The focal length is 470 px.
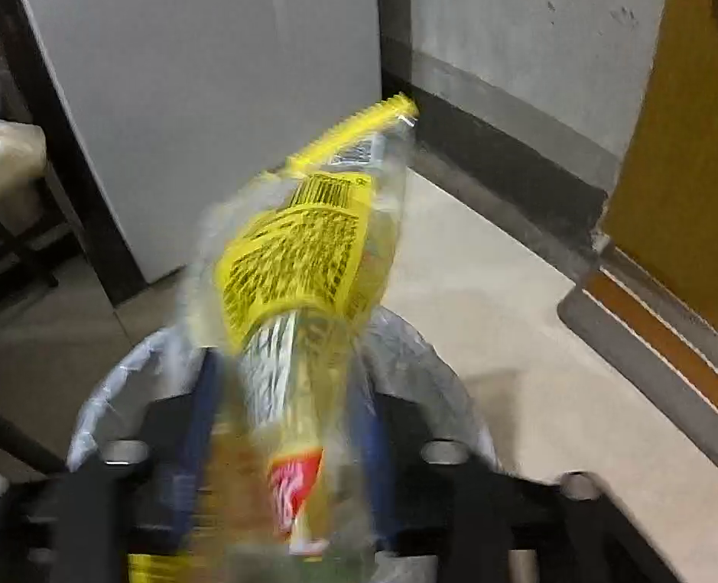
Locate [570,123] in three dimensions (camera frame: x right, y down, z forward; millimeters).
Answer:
(331, -242, 635)

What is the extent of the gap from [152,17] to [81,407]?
540 millimetres

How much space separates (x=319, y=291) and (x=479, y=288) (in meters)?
0.631

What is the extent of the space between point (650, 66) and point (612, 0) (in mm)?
97

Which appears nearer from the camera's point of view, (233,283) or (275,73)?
(233,283)

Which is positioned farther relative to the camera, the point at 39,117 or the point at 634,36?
the point at 39,117

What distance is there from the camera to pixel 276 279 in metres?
0.115

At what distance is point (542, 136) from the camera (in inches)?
27.11

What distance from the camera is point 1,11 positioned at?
40.6 cm

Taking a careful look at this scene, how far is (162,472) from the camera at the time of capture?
76 mm

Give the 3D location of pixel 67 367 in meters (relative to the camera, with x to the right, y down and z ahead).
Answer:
(-0.441, 0.128, 0.620)

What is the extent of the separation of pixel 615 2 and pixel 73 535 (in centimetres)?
68.4

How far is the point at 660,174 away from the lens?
0.509 meters

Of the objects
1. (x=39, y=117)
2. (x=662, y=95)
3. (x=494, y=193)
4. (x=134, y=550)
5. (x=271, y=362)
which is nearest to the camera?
(x=134, y=550)

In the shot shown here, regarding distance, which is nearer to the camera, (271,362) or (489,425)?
(271,362)

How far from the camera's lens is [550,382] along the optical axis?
2.001ft

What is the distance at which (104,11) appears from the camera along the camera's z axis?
1.279 feet

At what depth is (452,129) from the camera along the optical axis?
82.8 centimetres

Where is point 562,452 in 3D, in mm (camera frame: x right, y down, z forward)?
(269, 210, 546)

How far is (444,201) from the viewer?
831mm

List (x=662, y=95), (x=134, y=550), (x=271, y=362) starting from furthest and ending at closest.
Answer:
(x=662, y=95), (x=271, y=362), (x=134, y=550)

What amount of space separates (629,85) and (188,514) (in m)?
0.677

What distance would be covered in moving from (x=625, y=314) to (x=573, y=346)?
115mm
